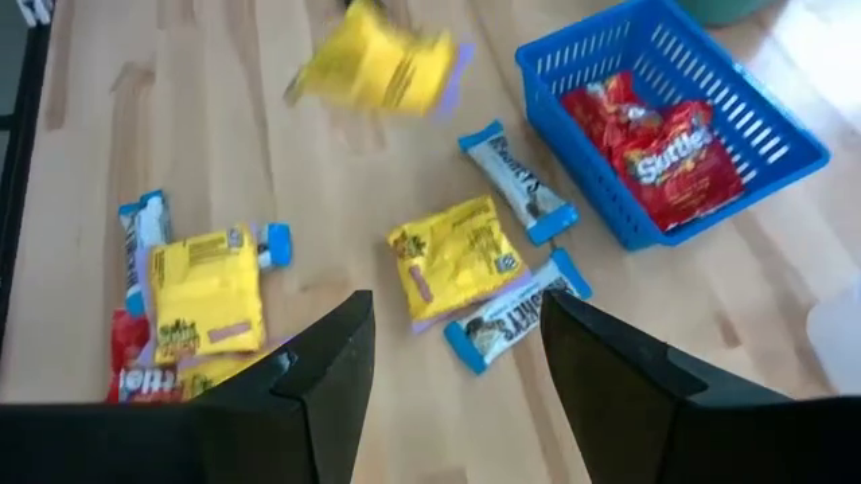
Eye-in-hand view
> Reading the scene left to right like a line of text, which comes first, the yellow pack @ <205, 273> or the red candy pack @ <667, 156>?
(1) the red candy pack (2) the yellow pack
2
> Suppose the robot wants the blue basket @ <641, 38> to leave its view as fast as possible. Should it rotate the camera left or right?
(1) left (2) right
1
> After a horizontal flip of the image, would the yellow pack @ <205, 273> sit on the right side of the red candy pack @ <667, 156>?
(1) no (2) yes
2
